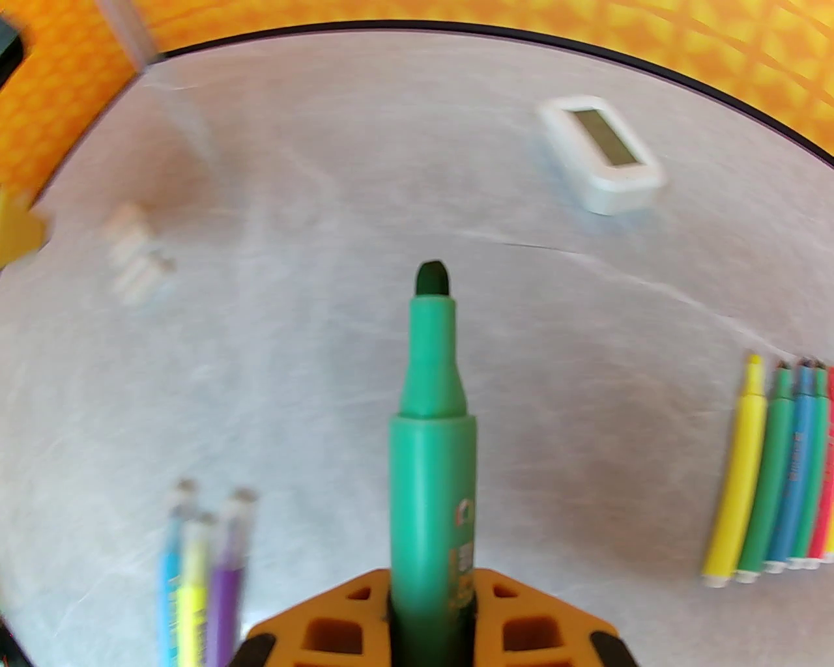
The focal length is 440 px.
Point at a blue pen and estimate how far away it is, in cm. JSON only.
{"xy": [180, 505], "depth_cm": 20.5}
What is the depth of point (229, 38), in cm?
42.6
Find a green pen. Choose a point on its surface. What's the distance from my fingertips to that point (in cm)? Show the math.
Where the fingertips would meet: at (431, 575), depth ~ 9.0 cm
Green pen: at (432, 453), depth ~ 6.4 cm
Forward = object depth - fingertip depth = 6.4 - 9.0 = -2.6 cm
Right of the fingertips ~ -0.1 cm
Down from the fingertips ~ -3.5 cm
Total distance = sqrt(forward**2 + right**2 + down**2) = sqrt((-2.6)**2 + (-0.1)**2 + (-3.5)**2) = 4.4 cm
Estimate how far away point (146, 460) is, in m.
0.217
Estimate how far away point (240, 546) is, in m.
0.194
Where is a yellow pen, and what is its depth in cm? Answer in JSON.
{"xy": [751, 411], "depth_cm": 17.1}
